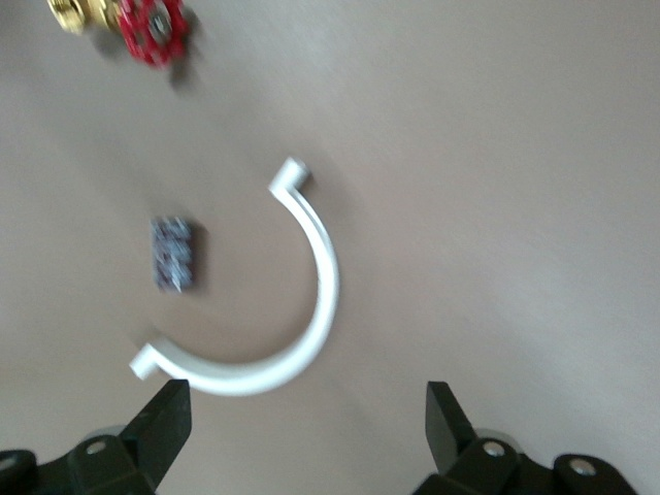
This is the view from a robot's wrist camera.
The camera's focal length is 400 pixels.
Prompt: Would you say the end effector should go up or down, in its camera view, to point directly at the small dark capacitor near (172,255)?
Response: up

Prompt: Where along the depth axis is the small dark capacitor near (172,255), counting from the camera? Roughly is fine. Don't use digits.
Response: twenty-seven centimetres

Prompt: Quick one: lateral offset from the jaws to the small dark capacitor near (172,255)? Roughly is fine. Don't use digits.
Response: left by ten centimetres

